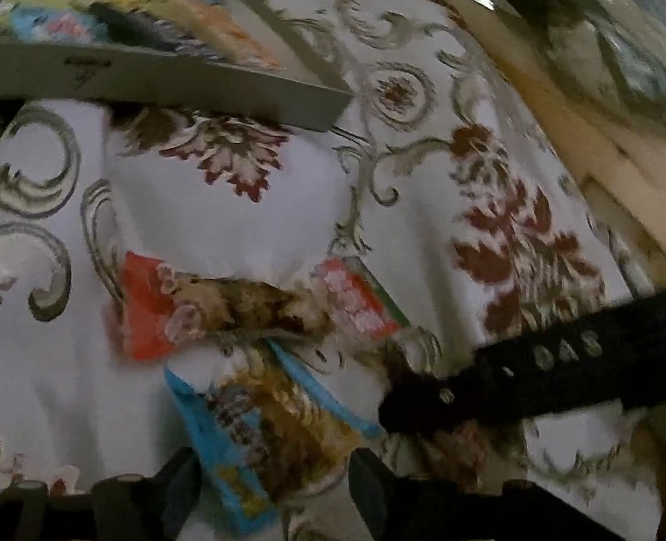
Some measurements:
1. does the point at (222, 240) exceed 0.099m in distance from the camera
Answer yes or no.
yes
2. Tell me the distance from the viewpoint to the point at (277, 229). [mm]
252mm
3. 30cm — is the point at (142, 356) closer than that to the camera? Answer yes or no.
yes
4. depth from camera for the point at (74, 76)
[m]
0.182m
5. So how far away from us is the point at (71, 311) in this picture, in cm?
16.0cm
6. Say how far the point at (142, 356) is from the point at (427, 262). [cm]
17.5cm
